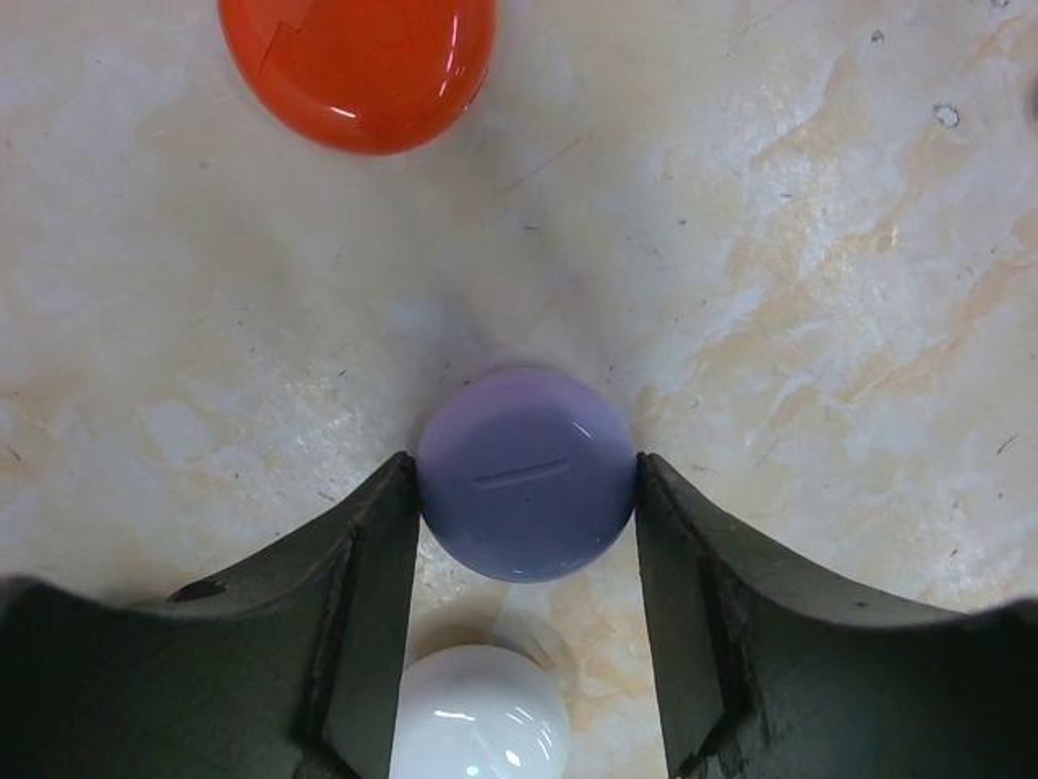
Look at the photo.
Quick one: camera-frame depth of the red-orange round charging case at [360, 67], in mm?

The red-orange round charging case at [360, 67] sits about 111mm away.

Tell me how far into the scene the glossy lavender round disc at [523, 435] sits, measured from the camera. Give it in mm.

131mm, roughly.

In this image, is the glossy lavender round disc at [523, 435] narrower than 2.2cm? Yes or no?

no

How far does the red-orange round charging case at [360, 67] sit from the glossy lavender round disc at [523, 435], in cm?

Approximately 7.5cm.

